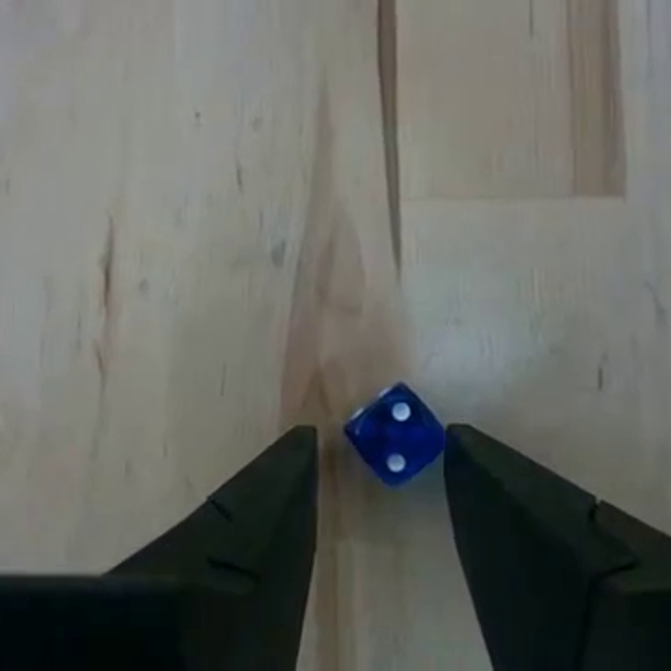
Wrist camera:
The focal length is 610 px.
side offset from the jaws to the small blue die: Right 0.1 cm
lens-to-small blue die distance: 10.8 cm
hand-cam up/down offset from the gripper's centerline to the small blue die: Up 0.4 cm
